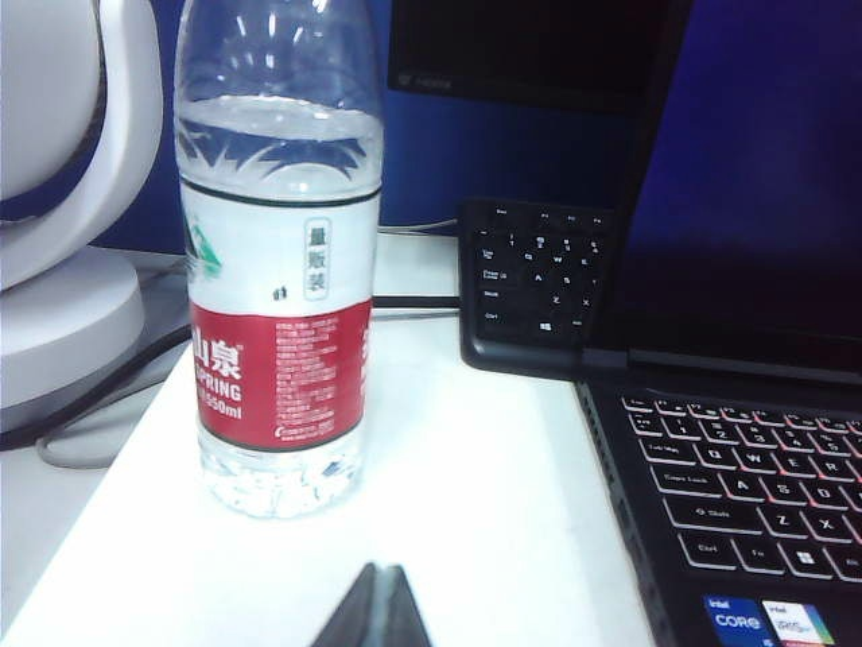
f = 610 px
<question>Which way is the white rounded appliance at (68, 202) from the fingertips, left or right, and how far (m)? Answer in JSON. Count right as positive.</question>
<answer>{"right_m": -0.204}</answer>
<question>Which way is the separate black keyboard at (539, 283) from the fingertips, left or right, and how far (m)? Answer in JSON. Count right as positive.</question>
<answer>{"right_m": 0.068}</answer>
